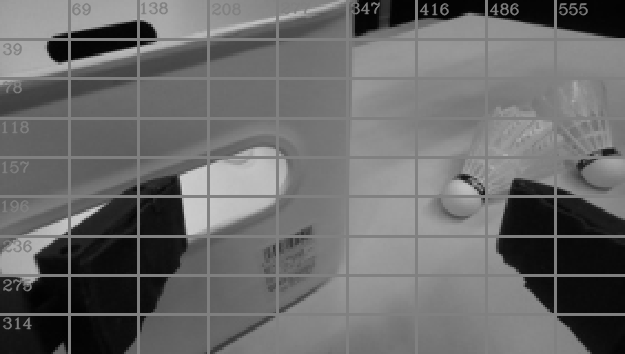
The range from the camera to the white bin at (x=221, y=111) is 93 mm.
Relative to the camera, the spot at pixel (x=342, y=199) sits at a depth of 156 mm.
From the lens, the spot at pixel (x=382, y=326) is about 170 mm away.
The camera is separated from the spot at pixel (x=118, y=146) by 83 mm.
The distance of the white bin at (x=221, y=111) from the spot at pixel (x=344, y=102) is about 50 mm.
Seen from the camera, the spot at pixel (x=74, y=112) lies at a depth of 73 mm.
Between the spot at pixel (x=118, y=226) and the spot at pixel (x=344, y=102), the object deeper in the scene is the spot at pixel (x=344, y=102).
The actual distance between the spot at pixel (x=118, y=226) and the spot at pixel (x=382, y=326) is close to 147 mm.
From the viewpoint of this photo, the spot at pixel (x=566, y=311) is 68 mm away.
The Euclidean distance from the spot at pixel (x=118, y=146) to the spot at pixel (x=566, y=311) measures 113 mm.
